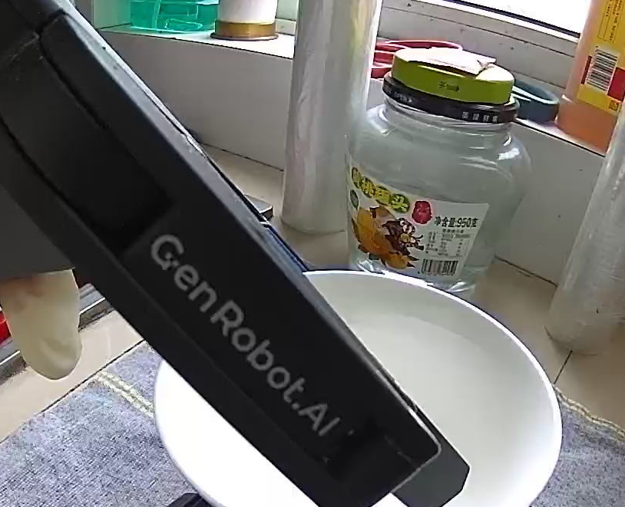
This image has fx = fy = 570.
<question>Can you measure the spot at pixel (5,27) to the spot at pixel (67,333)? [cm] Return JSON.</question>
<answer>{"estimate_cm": 7.8}</answer>
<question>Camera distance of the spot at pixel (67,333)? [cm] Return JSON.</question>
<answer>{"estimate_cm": 12.6}</answer>
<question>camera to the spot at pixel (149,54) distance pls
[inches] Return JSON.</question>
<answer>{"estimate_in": 22.7}</answer>
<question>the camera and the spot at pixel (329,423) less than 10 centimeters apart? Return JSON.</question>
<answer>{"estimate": true}</answer>
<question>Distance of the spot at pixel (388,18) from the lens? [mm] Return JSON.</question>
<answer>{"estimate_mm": 523}</answer>
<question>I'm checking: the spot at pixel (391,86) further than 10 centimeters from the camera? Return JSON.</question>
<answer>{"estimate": true}</answer>
